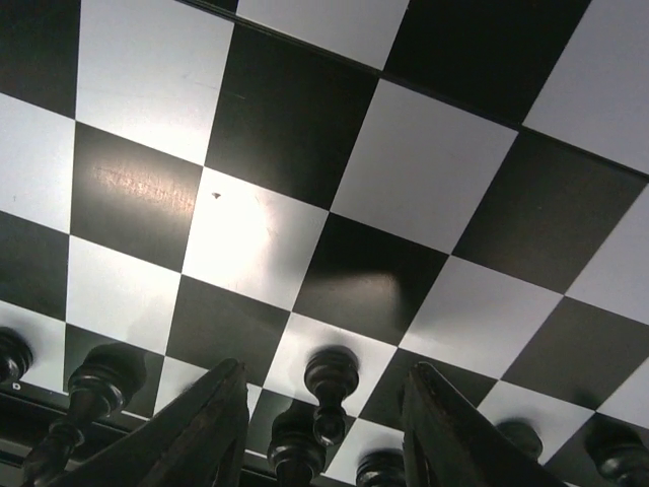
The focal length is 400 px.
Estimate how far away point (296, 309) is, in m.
0.109
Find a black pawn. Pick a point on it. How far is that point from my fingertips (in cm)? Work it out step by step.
Where the fingertips would meet: pixel (329, 383), depth: about 9.5 cm
Black pawn: pixel (332, 369), depth: about 10.8 cm
Ahead = object depth - fingertip depth = 10.8 - 9.5 = 1.3 cm
Right of the fingertips: about 0.1 cm
Down from the fingertips: about 0.1 cm
Distance = sqrt(ahead^2 + right^2 + down^2) = sqrt(1.3^2 + 0.1^2 + 0.1^2) = 1.3 cm
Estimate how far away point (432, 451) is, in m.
0.074
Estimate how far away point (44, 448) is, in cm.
10.4
